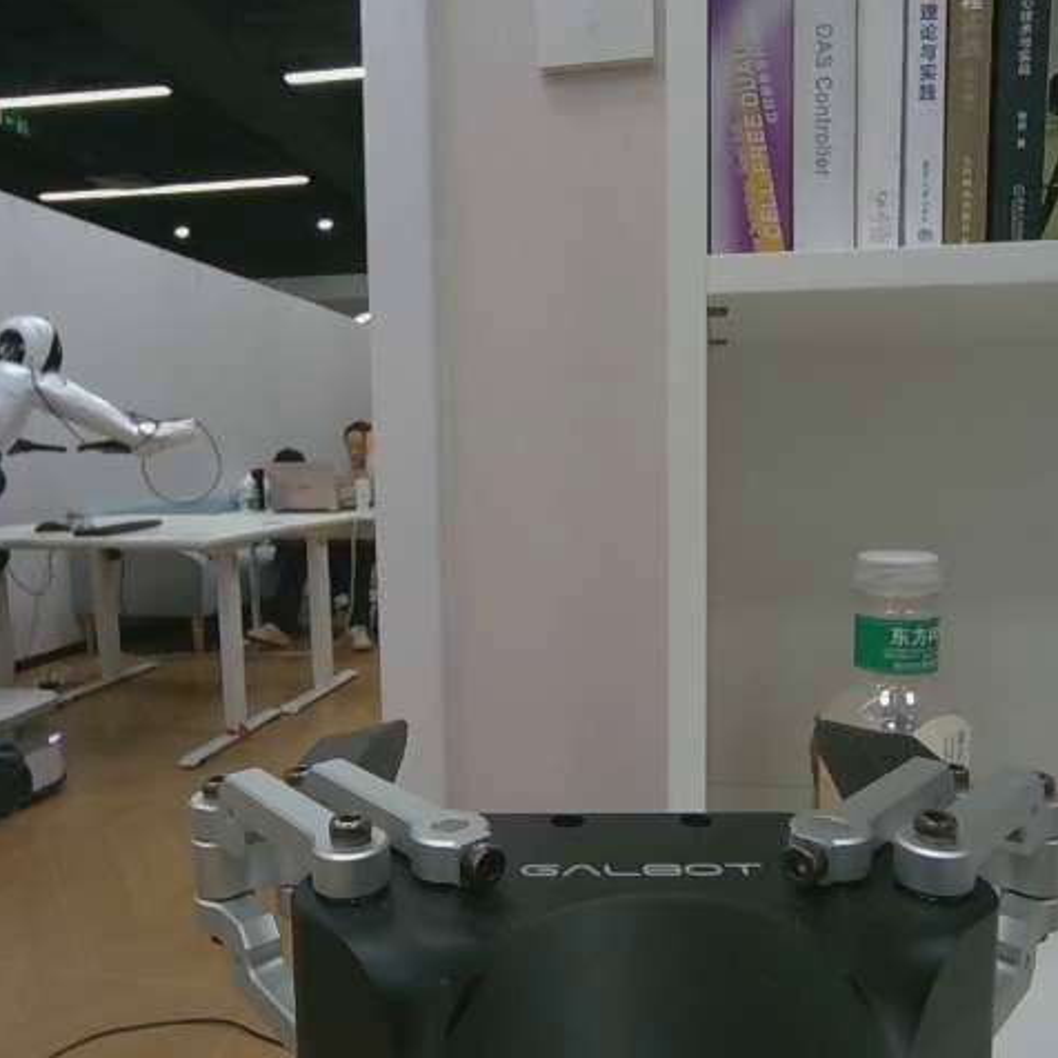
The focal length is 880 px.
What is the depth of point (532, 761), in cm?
71.3
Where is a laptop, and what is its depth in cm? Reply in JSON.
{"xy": [301, 485], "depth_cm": 421.6}
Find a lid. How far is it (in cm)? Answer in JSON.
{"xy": [883, 570], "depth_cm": 42.3}
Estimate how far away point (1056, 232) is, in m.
0.49
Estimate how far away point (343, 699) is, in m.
3.51
